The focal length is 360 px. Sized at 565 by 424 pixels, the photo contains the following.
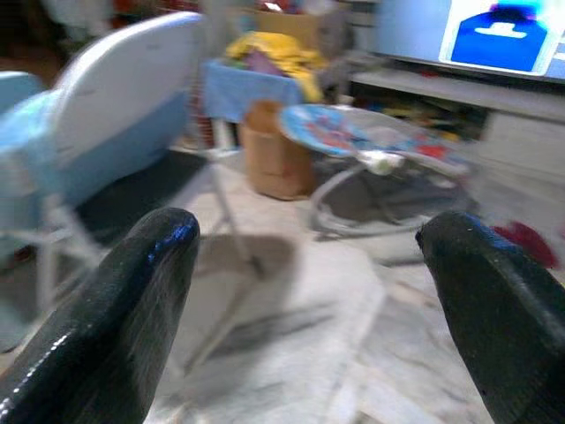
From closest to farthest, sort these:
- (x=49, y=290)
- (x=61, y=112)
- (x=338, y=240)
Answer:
(x=61, y=112) → (x=49, y=290) → (x=338, y=240)

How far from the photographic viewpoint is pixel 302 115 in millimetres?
1234

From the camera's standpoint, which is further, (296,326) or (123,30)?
(296,326)

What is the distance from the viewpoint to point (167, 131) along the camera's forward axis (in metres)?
0.831

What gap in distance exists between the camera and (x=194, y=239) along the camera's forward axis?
93mm

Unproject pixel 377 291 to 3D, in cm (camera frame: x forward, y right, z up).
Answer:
(103.6, 27.2, -23.7)

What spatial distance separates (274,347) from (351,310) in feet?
0.770

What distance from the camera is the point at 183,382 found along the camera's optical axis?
845 mm

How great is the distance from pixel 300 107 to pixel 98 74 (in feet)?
2.843

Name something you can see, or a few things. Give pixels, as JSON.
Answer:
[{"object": "baby bouncer", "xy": [372, 141]}]

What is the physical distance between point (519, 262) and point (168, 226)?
0.075m

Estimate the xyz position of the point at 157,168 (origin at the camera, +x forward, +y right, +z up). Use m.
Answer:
(0.864, -0.304, 0.099)

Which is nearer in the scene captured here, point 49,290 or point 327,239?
point 49,290

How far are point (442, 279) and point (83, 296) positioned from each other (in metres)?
0.081

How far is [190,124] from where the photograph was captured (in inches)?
34.85

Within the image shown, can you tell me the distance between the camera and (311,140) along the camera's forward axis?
107.8cm

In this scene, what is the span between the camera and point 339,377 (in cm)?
84.7

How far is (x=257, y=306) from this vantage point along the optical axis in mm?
1004
